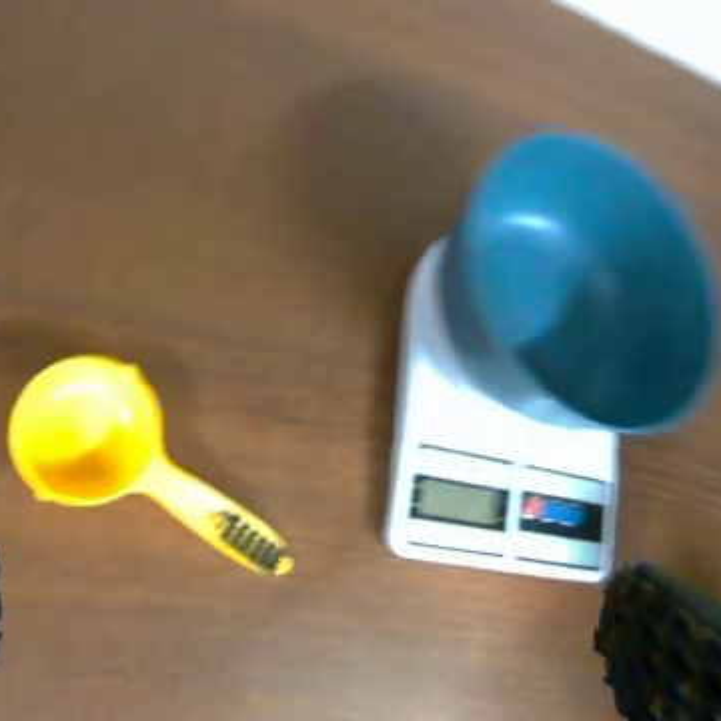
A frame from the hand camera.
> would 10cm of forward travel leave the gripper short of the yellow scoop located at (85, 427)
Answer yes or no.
yes
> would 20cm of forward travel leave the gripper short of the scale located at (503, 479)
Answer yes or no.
yes
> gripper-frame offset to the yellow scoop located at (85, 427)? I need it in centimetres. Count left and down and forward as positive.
(10.8, 9.2, 19.3)
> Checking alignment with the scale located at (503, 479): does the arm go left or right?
right
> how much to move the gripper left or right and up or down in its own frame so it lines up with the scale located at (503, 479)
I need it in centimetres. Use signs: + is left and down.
(-11.3, 15.8)
